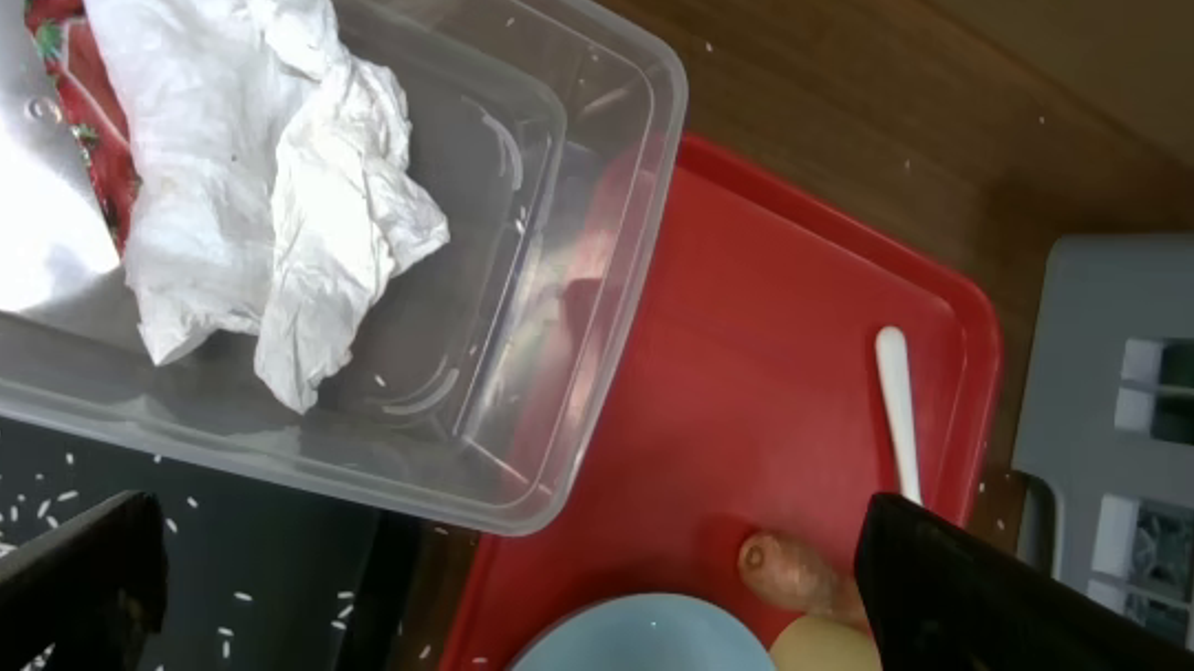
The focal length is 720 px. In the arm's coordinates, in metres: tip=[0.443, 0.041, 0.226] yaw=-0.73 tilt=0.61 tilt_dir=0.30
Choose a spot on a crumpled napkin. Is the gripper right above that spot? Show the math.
Crumpled napkin: at (283, 186)
Where the gripper would land: (333, 379)
Error right in the image ≈ -0.024 m
Error up in the image ≈ 0.079 m
Image right, in the arm's axes = (cos(yaw), sin(yaw)) = (cos(-0.73), sin(-0.73)) = (0.745, -0.667)
Image up, in the arm's axes = (-sin(yaw), cos(yaw)) = (0.667, 0.745)
Move = error right × image right + error up × image up = -0.024 × (0.745, -0.667) + 0.079 × (0.667, 0.745) = (0.035, 0.075) m
New position = tip + move = (0.443, 0.041) + (0.035, 0.075) = (0.478, 0.116) m
Length of the move = √(0.035² + 0.075²) = 0.083 m
Lined up (within 0.02 m)? 0.083 ≥ 0.02, so no
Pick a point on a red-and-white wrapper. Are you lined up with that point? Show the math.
Red-and-white wrapper: at (84, 87)
Where the gripper would land: (333, 379)
Error right in the image ≈ -0.096 m
Error up in the image ≈ 0.112 m
Image right, in the arm's axes = (cos(yaw), sin(yaw)) = (cos(-0.73), sin(-0.73)) = (0.745, -0.667)
Image up, in the arm's axes = (-sin(yaw), cos(yaw)) = (0.667, 0.745)
Move = error right × image right + error up × image up = -0.096 × (0.745, -0.667) + 0.112 × (0.667, 0.745) = (0.003, 0.147) m
New position = tip + move = (0.443, 0.041) + (0.003, 0.147) = (0.446, 0.188) m
Length of the move = √(0.003² + 0.147²) = 0.147 m
Lined up (within 0.02 m)? 0.147 ≥ 0.02, so no
